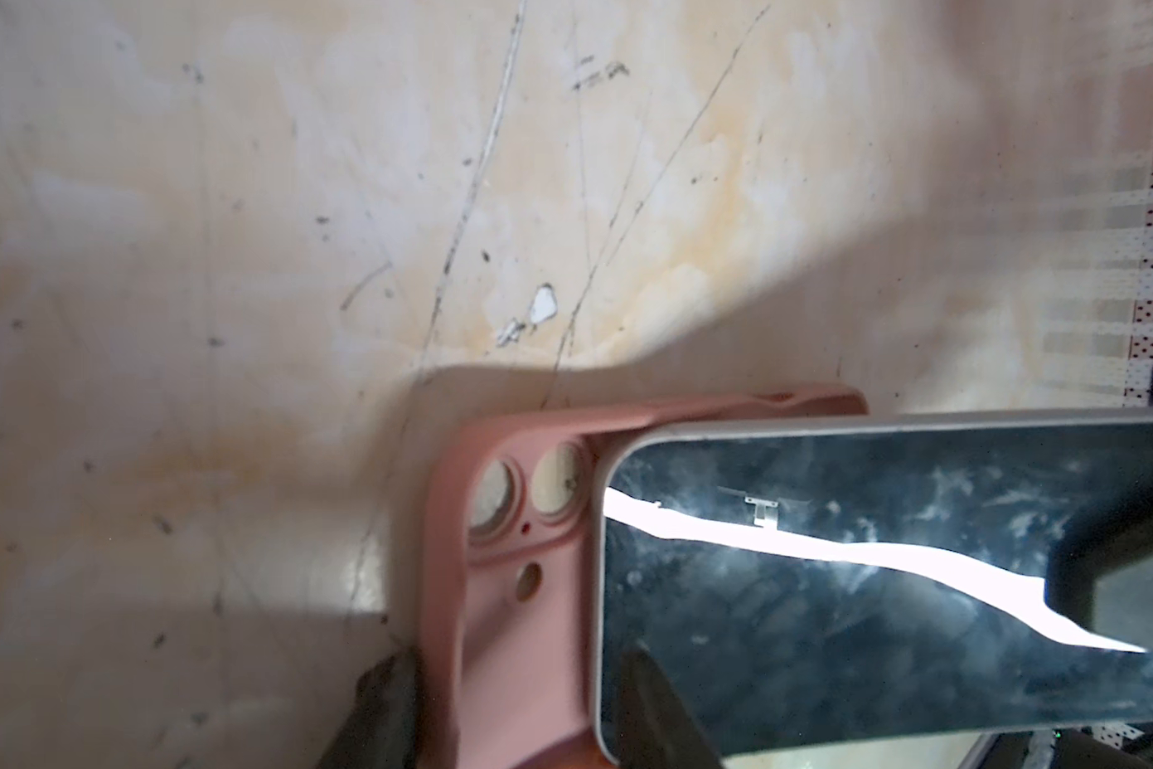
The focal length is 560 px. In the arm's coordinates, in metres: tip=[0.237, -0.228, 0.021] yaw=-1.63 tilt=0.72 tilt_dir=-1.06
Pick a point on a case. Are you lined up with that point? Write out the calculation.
Case: at (488, 652)
Where the gripper would land if lowered vertically: (478, 660)
Offset right in the image: about 0.003 m
Offset up in the image: about 0.000 m
Image right, in the arm's axes = (cos(yaw), sin(yaw)) = (cos(-1.63), sin(-1.63)) = (-0.059, -0.998)
Image up, in the arm's axes = (-sin(yaw), cos(yaw)) = (0.998, -0.059)
Move = offset right * image right + offset up * image up = 0.003 * (-0.059, -0.998) + 0.000 * (0.998, -0.059) = (0.000, -0.003) m
Goal = tip + move = (0.237, -0.228) + (0.000, -0.003) = (0.237, -0.231) m
Distance to move = sqrt(0.000^2 + (-0.003)^2) = 0.003 m
Lined up (within 0.02 m)? 0.003 < 0.02, so yes
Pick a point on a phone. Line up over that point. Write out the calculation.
Phone: at (832, 565)
Where the gripper would land if lowered vertically: (478, 660)
Offset right in the image: about 0.070 m
Offset up in the image: about 0.009 m
Image right, in the arm's axes = (cos(yaw), sin(yaw)) = (cos(-1.63), sin(-1.63)) = (-0.059, -0.998)
Image up, in the arm's axes = (-sin(yaw), cos(yaw)) = (0.998, -0.059)
Move = offset right * image right + offset up * image up = 0.070 * (-0.059, -0.998) + 0.009 * (0.998, -0.059) = (0.005, -0.070) m
Goal = tip + move = (0.237, -0.228) + (0.005, -0.070) = (0.242, -0.298) m
Distance to move = sqrt(0.005^2 + (-0.070)^2) = 0.070 m
Lined up already (within 0.02 m)? 0.070 >= 0.02, so no
